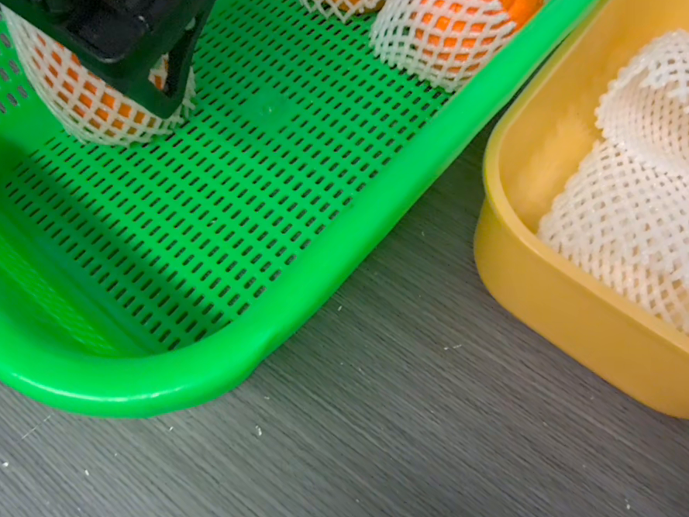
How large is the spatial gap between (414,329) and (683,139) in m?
0.169

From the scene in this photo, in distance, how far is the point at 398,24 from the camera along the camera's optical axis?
0.310 meters

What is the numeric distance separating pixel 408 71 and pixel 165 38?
0.554 feet

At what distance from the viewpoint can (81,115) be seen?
0.275 metres

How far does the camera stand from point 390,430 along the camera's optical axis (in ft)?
0.757

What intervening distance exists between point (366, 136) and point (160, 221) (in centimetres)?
12.6

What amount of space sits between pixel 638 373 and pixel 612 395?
31 mm

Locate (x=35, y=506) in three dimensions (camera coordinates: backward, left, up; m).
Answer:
(-0.208, 0.133, -0.099)

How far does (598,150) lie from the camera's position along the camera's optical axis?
29.3 centimetres

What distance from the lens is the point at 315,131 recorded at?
0.315 meters

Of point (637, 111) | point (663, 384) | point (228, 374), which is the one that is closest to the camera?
point (228, 374)

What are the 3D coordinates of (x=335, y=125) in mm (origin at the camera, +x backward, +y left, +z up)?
(-321, 7, 72)

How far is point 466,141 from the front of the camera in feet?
0.628

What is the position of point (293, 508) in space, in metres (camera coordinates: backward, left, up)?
(-0.212, 0.022, -0.100)

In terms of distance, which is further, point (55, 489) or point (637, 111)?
point (637, 111)

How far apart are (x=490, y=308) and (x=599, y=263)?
0.176ft

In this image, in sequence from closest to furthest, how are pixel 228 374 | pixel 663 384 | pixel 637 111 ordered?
pixel 228 374
pixel 663 384
pixel 637 111

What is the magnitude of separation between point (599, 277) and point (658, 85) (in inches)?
4.05

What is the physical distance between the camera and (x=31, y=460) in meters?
0.218

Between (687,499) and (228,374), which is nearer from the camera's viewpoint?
(228,374)

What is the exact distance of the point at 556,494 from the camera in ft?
0.717

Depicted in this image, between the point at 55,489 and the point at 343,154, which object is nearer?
the point at 55,489

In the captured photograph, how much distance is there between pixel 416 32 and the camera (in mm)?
304
